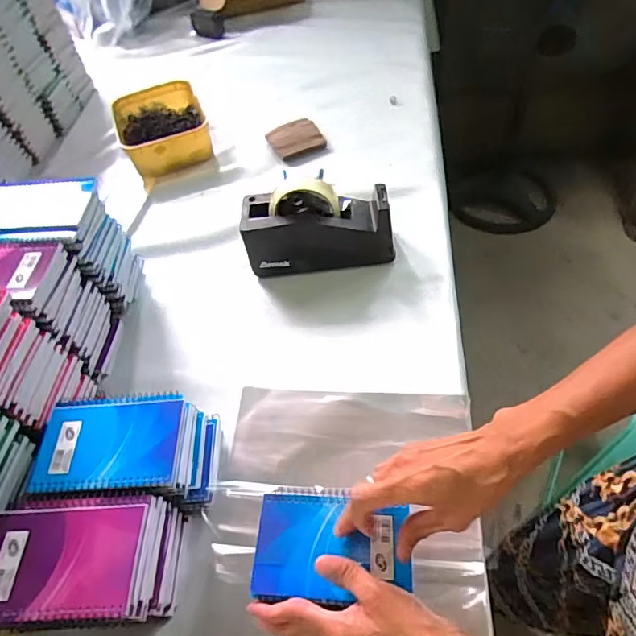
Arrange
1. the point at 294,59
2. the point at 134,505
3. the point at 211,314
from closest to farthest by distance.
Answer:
1. the point at 134,505
2. the point at 211,314
3. the point at 294,59

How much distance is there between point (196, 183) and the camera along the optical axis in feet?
2.849

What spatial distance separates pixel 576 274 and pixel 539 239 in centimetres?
21.4

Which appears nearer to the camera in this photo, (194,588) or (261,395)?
(194,588)

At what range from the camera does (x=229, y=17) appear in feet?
4.140

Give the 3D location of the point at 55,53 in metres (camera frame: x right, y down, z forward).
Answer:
(-0.562, -0.567, 1.030)

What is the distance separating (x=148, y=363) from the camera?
63.3 cm

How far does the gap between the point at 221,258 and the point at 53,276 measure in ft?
0.827

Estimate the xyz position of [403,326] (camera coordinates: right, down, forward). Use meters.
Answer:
(0.112, 0.011, 0.626)

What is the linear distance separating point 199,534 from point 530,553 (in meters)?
0.444

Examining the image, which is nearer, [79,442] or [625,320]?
[79,442]

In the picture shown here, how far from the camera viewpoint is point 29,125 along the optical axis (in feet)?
3.117

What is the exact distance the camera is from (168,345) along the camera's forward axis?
25.78 inches

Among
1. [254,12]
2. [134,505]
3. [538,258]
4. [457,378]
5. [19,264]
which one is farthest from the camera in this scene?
[538,258]

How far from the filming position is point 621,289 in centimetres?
169.9

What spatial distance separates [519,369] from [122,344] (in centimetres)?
122.2

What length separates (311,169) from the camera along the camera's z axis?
86.6 cm

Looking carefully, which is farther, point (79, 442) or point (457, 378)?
point (457, 378)

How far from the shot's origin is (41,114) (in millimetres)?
988

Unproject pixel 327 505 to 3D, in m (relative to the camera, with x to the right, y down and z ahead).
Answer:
(0.008, 0.167, 0.426)

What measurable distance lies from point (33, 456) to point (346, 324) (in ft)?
1.237

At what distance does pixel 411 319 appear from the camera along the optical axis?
0.626 m

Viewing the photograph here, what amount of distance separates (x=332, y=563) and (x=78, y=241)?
17.72 inches
